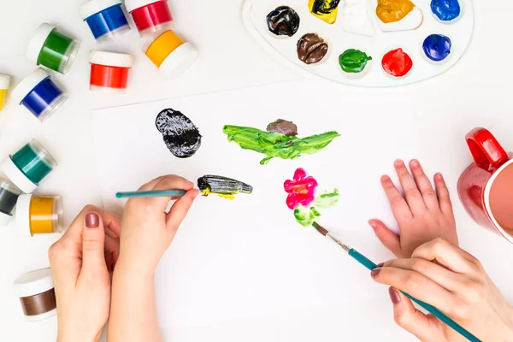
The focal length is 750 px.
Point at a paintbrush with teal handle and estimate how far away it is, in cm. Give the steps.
Pixel: (152, 194)
Endpoints: (115, 195), (185, 191)
Apparent size = sqrt((185 - 115)^2 + (195 - 191)^2) = 70 px
Physical size ≈ 6.4 cm
Depth = focal length * physical size / apparent size = 750 * 6.4 / 70 = 68.6 cm
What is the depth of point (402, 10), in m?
0.75
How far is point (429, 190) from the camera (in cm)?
75.1
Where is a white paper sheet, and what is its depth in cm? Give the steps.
Pixel: (259, 221)
Endpoints: (108, 208), (415, 151)
Apparent size = sqrt((415 - 108)^2 + (208 - 151)^2) = 312 px
Physical size ≈ 31.4 cm
Depth = focal length * physical size / apparent size = 750 * 31.4 / 312 = 75.5 cm
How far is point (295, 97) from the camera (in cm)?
75.3
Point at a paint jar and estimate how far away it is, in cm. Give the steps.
Pixel: (170, 54)
Endpoints: (144, 44), (192, 62)
Apparent size = sqrt((192 - 144)^2 + (62 - 44)^2) = 51 px
Physical size ≈ 5.0 cm
Depth = focal length * physical size / apparent size = 750 * 5.0 / 51 = 73.5 cm
